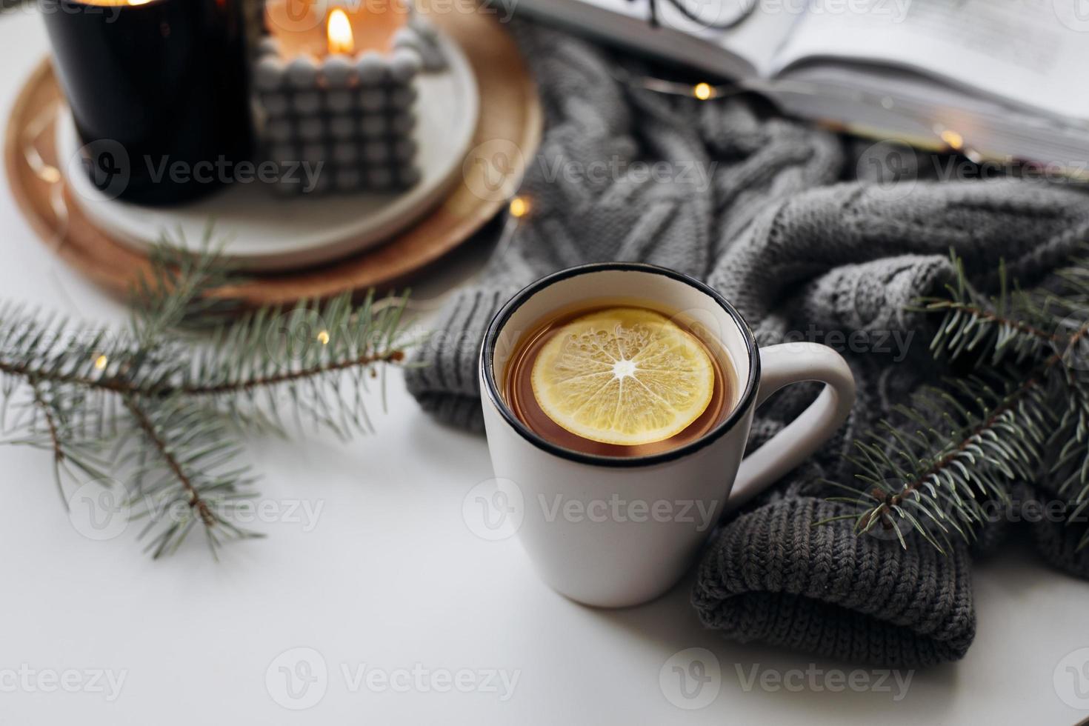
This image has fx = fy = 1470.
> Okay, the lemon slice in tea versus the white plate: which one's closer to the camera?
lemon slice in tea
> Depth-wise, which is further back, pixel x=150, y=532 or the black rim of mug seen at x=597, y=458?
pixel x=150, y=532
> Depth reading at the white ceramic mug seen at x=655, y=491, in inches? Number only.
18.0
